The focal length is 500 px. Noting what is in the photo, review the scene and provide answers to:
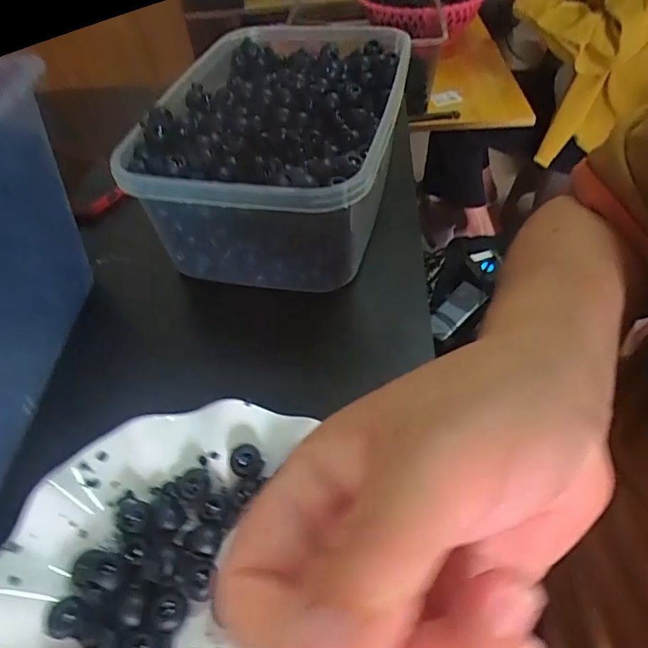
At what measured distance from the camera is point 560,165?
1074 millimetres

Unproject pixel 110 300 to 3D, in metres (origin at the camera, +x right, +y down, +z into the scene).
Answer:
(-0.157, -0.017, 0.369)

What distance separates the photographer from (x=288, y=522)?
125 mm

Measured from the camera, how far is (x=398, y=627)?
0.318ft

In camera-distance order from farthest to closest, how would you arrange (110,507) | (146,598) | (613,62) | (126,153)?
(613,62), (126,153), (110,507), (146,598)

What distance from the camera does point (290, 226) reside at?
0.955 feet

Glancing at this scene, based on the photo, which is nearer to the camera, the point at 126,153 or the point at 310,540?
the point at 310,540

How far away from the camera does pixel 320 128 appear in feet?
1.22

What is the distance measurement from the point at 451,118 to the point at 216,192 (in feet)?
2.67

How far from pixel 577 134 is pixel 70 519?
114.5 centimetres

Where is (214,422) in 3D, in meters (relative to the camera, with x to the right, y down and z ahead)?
(-0.057, 0.051, 0.260)

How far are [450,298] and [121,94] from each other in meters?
0.57

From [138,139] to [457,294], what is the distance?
636 millimetres

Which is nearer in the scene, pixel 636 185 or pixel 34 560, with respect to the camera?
pixel 34 560

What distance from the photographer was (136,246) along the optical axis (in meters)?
0.38

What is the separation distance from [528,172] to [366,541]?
1.46m

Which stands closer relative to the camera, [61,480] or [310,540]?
[310,540]

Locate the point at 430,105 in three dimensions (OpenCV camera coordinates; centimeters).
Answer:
(21.6, -44.5, 102.2)

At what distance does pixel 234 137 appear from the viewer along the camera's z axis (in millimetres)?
358

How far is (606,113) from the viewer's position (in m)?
1.03

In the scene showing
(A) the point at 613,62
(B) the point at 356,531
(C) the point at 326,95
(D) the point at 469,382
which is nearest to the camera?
(B) the point at 356,531

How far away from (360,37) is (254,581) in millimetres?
415

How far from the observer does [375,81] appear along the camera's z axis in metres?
0.38
